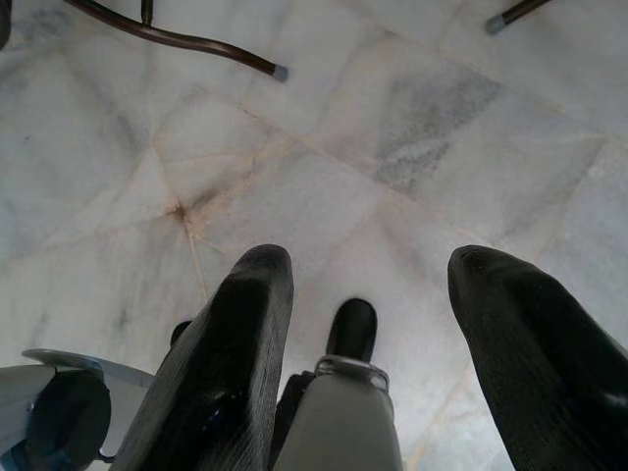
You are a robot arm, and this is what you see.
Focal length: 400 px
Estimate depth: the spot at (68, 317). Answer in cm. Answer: 72.0 centimetres
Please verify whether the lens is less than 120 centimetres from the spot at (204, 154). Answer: yes
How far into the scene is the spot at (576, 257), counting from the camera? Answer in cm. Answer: 61.9 centimetres
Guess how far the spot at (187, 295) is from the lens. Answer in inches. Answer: 27.2 inches
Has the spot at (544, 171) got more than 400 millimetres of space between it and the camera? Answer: yes
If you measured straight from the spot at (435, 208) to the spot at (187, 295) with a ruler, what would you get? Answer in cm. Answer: 44.9 centimetres
